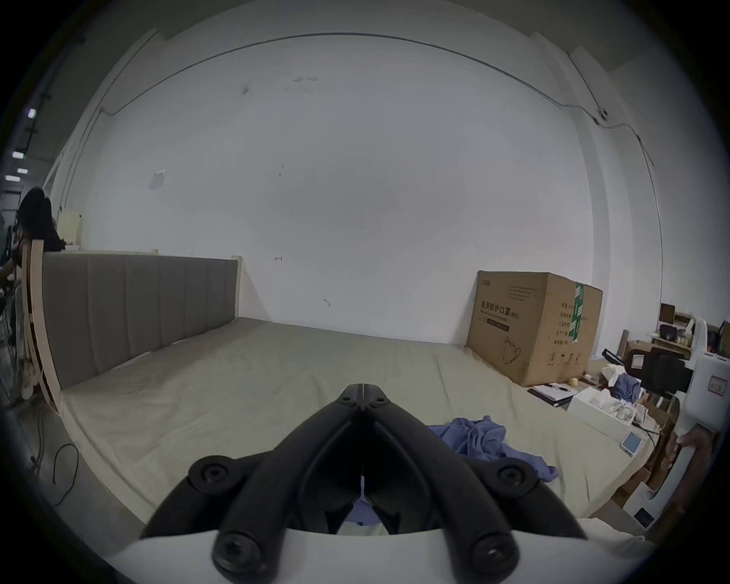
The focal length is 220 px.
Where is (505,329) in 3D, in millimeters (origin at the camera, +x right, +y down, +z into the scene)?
(707, 182, 934)

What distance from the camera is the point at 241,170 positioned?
116.7cm

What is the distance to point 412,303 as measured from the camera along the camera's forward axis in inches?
51.04

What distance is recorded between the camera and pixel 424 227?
4.116ft

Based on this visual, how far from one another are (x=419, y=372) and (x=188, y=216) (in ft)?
5.852

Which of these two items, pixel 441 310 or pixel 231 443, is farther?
pixel 441 310

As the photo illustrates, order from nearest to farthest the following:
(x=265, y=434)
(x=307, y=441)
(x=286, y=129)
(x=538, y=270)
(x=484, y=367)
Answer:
1. (x=307, y=441)
2. (x=265, y=434)
3. (x=484, y=367)
4. (x=286, y=129)
5. (x=538, y=270)

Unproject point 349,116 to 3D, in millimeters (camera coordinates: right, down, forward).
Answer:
(-109, -1210, 1162)

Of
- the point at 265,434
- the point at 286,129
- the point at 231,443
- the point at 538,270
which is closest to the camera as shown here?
the point at 231,443

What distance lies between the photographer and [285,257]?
1241 mm

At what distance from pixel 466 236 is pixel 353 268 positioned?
75.2 centimetres

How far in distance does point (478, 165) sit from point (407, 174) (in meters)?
0.554

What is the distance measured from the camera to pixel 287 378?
0.628m

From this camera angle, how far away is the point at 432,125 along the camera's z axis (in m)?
1.183

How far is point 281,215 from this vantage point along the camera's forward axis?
1215mm

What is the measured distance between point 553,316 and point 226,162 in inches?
83.41

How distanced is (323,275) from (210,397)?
0.930 m

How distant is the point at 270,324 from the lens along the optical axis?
47.12 inches

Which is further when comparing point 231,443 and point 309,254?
point 309,254

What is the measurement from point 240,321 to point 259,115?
58.90 inches

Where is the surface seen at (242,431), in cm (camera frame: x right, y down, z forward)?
(-26.5, 29.9, 35.3)

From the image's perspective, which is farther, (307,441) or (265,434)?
(265,434)

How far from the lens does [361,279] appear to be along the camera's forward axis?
4.173 ft
